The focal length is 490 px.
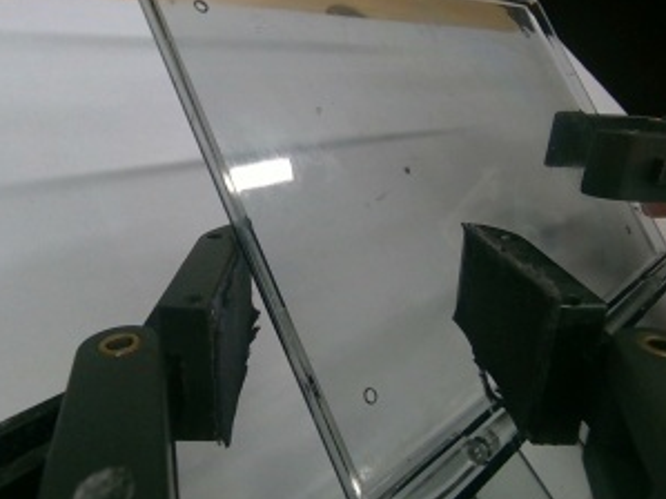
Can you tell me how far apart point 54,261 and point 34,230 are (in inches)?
0.42

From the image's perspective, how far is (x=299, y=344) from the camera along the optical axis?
13.6 cm

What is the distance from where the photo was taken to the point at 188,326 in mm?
71

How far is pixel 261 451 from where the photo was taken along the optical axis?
121 millimetres

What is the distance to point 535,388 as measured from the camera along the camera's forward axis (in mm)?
78

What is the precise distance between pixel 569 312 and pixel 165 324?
0.197 feet

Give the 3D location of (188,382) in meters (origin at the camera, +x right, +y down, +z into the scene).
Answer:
(-0.022, 0.020, 0.073)

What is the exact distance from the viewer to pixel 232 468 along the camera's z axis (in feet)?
0.379

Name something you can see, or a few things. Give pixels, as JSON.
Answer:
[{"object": "lid", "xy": [393, 121]}]

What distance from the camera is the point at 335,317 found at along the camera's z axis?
0.152m

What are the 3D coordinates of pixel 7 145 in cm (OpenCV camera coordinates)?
(-9.2, -2.9, 13.1)

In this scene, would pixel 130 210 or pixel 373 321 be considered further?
pixel 373 321

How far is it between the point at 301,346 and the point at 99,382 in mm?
79

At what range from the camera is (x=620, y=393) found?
0.066m

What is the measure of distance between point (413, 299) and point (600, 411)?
10.5cm

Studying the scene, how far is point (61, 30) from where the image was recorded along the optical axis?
165mm

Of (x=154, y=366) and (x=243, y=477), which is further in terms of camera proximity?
(x=243, y=477)

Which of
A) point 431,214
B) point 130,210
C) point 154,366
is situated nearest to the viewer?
point 154,366
